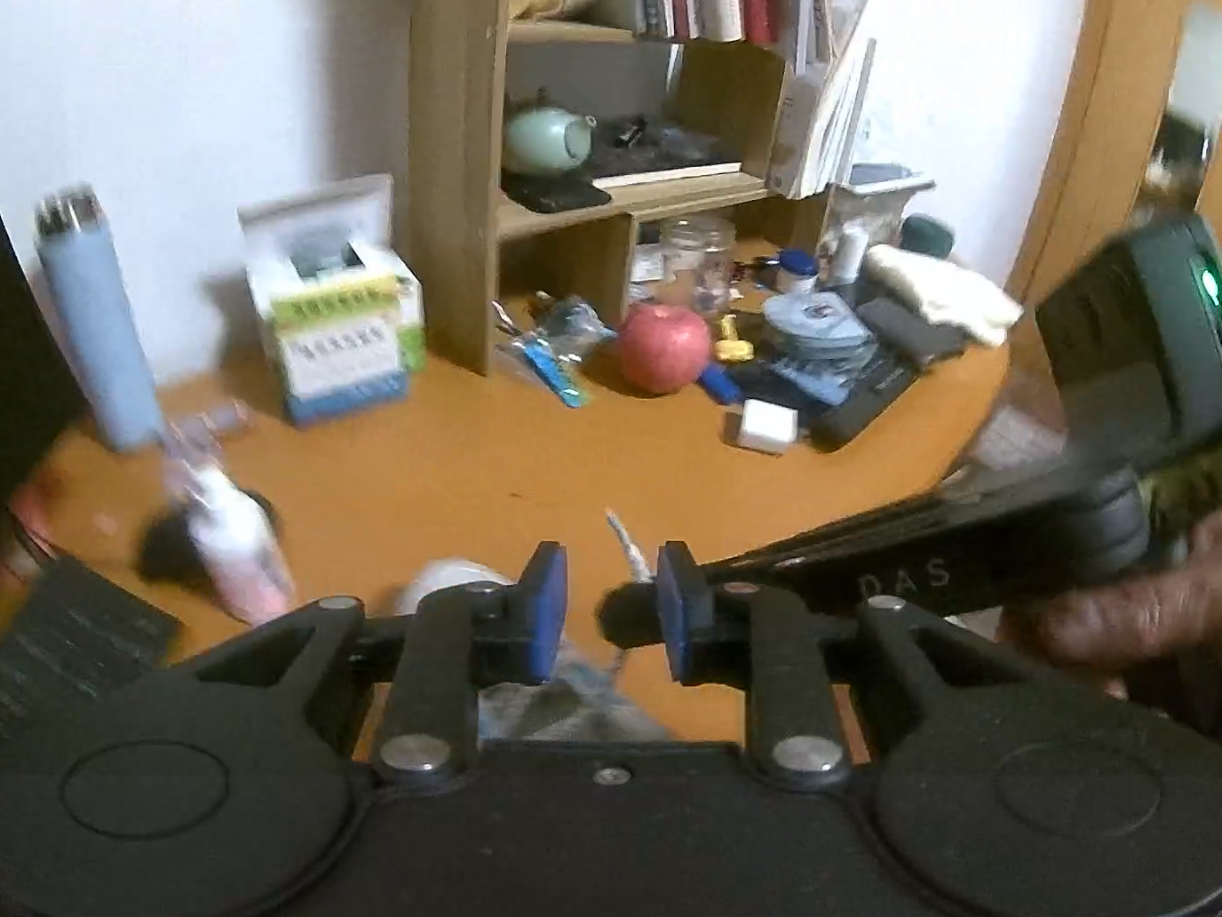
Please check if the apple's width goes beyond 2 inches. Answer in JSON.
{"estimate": true}
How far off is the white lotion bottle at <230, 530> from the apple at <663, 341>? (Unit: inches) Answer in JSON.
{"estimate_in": 14.5}
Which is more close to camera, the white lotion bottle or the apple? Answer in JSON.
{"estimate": "white lotion bottle"}
